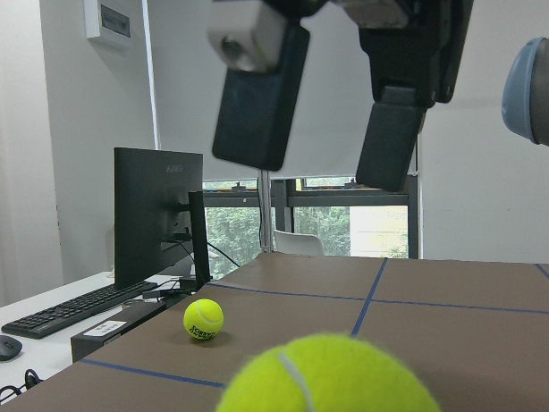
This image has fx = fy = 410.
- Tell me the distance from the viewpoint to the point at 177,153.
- 118.2 centimetres
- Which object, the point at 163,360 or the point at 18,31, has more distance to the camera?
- the point at 18,31
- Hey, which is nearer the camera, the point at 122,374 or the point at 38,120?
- the point at 122,374
